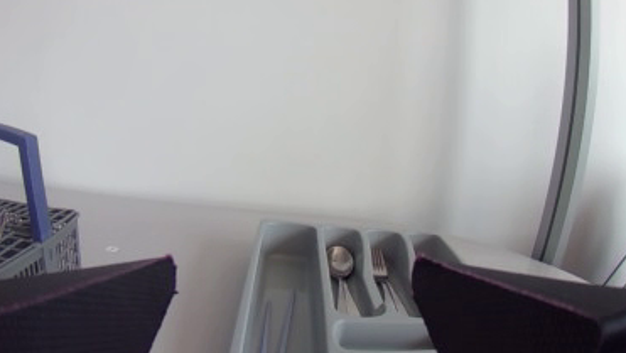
**I want to know how far the tray located at (345, 326) is from the camera.
1: 764mm
2: 349mm
3: 159mm
4: 73mm**
2

**Where along the depth axis is pixel (53, 162), counting from the camera?
1: 432mm
2: 245mm
3: 759mm
4: 139mm**
3

**distance camera pixel (485, 183)
1: 3198mm
2: 1658mm
3: 6167mm
4: 860mm**
4

**what is distance of pixel (368, 218) to the camera
1: 851mm
2: 553mm**
1

**What distance separates pixel (505, 141) from the camera?
1: 840mm
2: 1275mm**
1

**Give me the range from the camera to pixel (480, 63).
1: 1692mm
2: 794mm
3: 373mm
4: 175mm**
2

